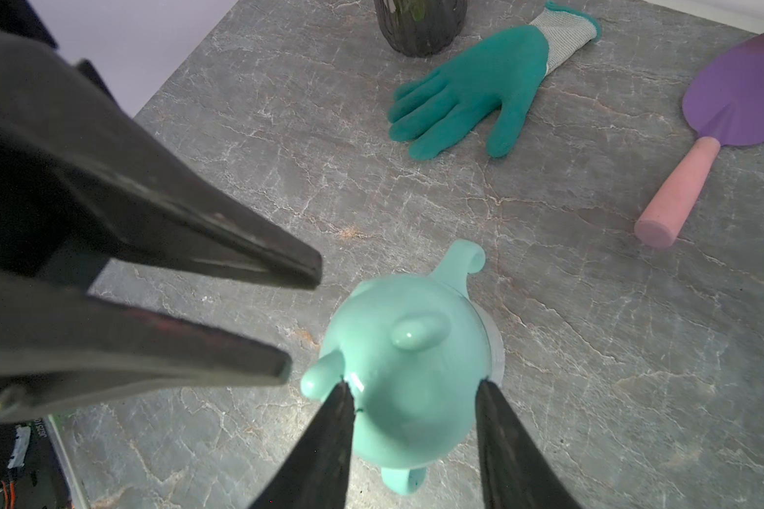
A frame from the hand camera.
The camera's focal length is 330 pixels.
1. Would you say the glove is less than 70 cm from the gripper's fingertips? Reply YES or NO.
YES
